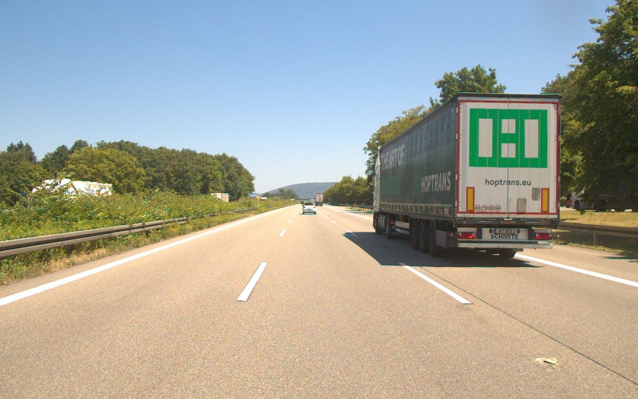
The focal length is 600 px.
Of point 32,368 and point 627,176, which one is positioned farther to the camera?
point 627,176

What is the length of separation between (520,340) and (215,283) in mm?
6271

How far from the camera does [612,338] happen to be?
6.87 meters

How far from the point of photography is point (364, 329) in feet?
24.0

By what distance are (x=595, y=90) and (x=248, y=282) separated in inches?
957

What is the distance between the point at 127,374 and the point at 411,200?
1558cm

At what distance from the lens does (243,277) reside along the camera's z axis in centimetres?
1228

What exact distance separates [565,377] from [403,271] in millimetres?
8184

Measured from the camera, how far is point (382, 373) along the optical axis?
5490 mm

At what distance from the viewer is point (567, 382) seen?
202 inches

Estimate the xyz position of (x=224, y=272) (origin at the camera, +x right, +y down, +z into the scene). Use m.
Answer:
(-2.08, 1.53, 13.22)

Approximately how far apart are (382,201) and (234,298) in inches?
711

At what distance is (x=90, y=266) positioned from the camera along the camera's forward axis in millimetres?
14291

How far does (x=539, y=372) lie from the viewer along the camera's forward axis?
547 centimetres

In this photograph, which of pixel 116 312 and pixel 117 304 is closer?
pixel 116 312

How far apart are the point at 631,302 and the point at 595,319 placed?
1.89m

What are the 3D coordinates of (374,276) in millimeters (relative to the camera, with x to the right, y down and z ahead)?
(1163, 1530, 12577)

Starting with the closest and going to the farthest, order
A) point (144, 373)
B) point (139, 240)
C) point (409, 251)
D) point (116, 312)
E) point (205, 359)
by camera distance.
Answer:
point (144, 373), point (205, 359), point (116, 312), point (409, 251), point (139, 240)

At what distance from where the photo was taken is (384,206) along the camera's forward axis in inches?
1043

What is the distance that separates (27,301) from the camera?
9303 mm

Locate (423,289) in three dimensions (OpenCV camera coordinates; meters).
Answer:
(1.84, 1.51, 10.62)

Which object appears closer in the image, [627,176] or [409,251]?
[409,251]

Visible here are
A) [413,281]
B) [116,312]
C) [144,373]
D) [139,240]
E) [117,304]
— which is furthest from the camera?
[139,240]
